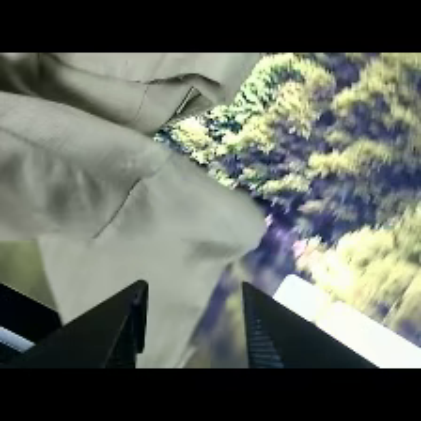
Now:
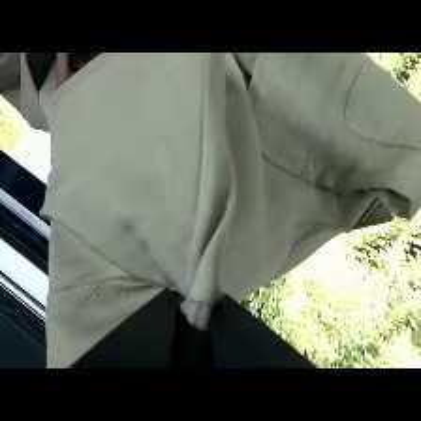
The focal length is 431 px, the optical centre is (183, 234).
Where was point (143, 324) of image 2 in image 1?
on the gripper
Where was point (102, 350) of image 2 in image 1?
on the gripper
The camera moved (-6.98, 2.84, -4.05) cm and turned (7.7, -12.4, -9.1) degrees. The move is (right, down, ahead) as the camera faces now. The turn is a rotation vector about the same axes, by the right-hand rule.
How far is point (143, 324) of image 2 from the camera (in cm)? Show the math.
In image 1: it moves with the camera, so can't triangulate
Depth by eye ≈ 14.3 cm
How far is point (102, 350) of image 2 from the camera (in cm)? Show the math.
In image 1: it moves with the camera, so can't triangulate
Depth by eye ≈ 12.8 cm
